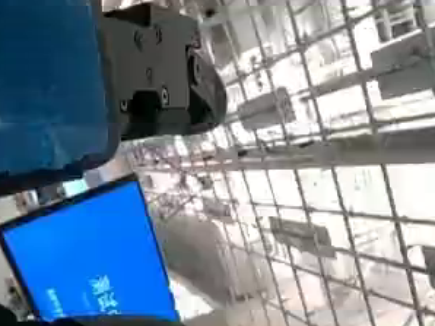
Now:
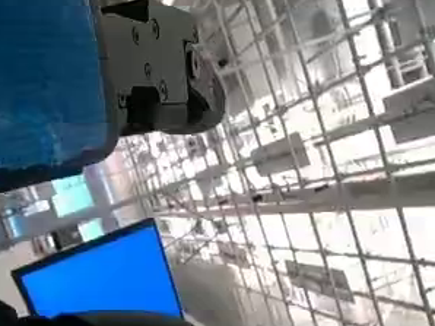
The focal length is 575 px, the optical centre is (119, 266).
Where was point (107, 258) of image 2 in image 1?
[91, 214]
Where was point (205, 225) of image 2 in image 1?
[189, 181]
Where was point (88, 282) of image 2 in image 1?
[70, 238]
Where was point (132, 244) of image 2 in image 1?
[115, 201]
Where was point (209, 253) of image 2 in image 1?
[193, 209]
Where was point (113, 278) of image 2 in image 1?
[95, 234]
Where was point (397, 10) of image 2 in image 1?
out of view
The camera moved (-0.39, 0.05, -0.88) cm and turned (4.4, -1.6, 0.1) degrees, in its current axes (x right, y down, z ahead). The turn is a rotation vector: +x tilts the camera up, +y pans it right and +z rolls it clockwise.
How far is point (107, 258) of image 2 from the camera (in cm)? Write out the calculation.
Match in image 1: (91, 214)
Lens distortion: small
With the camera's turn undone = (91, 214) rotated by (-4.4, 1.6, -0.1) degrees = (107, 258)
Disparity in x = 107 - 107 = 0 px, too small to triangulate
Depth by eye ≈ 136.0 cm
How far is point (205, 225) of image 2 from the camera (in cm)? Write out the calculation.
Match in image 1: (189, 181)
Lens distortion: small
With the camera's turn undone = (189, 181) rotated by (-4.4, 1.6, -0.1) degrees = (205, 225)
Disparity in x = 205 - 205 = 0 px, too small to triangulate
Depth by eye ≈ 601.7 cm
